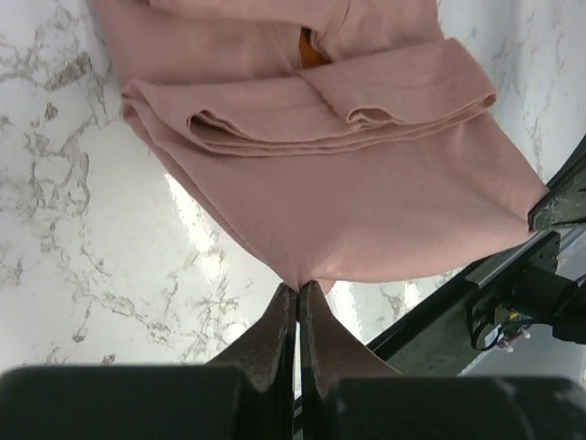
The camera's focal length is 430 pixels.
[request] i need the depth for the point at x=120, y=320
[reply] 262 mm.
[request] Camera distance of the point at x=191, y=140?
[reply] 206 mm.
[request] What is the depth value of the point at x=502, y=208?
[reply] 259 mm.
